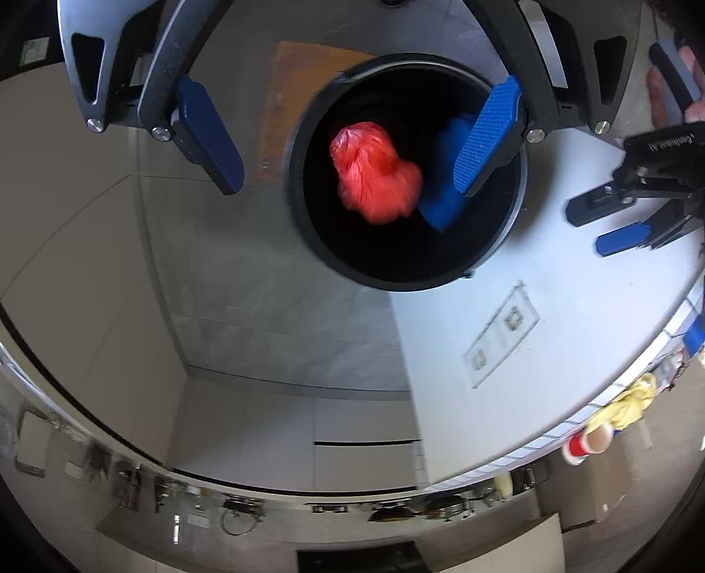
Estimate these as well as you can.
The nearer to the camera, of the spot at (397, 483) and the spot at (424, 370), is the spot at (424, 370).
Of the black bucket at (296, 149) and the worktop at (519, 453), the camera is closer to the black bucket.
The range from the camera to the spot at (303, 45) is 31 cm.
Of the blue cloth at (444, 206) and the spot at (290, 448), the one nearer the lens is the blue cloth at (444, 206).
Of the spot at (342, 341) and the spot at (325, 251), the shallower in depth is the spot at (325, 251).
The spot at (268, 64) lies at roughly 62 cm from the camera.
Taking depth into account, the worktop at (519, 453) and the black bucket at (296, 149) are 45 cm apart.
